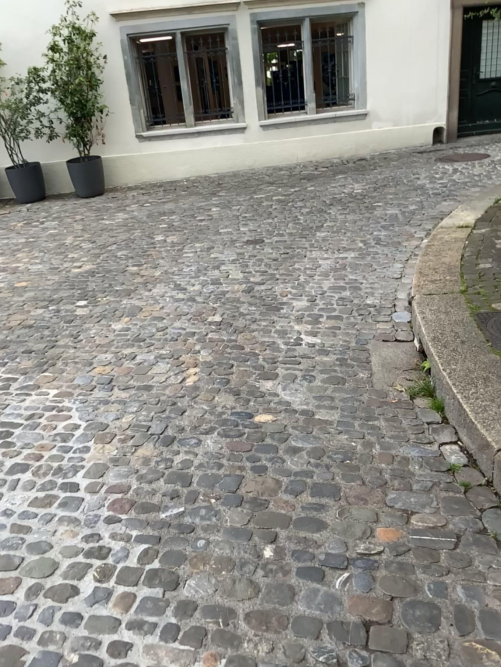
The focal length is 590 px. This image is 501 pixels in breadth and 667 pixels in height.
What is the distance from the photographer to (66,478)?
8.23 ft

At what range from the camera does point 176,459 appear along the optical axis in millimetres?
2570

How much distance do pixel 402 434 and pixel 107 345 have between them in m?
1.98

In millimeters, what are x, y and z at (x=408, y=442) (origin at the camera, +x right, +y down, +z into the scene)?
(692, 477, 2581)

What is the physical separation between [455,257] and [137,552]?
2984mm

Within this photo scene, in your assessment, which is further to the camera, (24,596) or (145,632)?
(24,596)

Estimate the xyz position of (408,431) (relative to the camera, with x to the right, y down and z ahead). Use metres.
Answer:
(0.71, 0.44, 2.66)

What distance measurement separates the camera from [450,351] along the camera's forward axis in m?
2.91

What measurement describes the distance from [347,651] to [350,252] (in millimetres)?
3637

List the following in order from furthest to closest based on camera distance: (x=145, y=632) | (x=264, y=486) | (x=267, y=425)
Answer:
(x=267, y=425)
(x=264, y=486)
(x=145, y=632)

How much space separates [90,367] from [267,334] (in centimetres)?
109

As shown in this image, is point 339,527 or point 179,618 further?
point 339,527

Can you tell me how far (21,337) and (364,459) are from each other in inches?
104

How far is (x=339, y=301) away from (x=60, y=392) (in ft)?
6.28

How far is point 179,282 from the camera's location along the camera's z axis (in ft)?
15.3

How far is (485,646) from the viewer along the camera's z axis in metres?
1.64

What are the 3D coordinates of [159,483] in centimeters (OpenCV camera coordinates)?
(-37, 62, 242)

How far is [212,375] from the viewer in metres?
3.26

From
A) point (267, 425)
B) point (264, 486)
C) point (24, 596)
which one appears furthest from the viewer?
point (267, 425)

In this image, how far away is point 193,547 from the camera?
81.2 inches

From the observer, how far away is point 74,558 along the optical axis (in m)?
2.07

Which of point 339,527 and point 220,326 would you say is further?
point 220,326

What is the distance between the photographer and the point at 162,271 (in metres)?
4.96
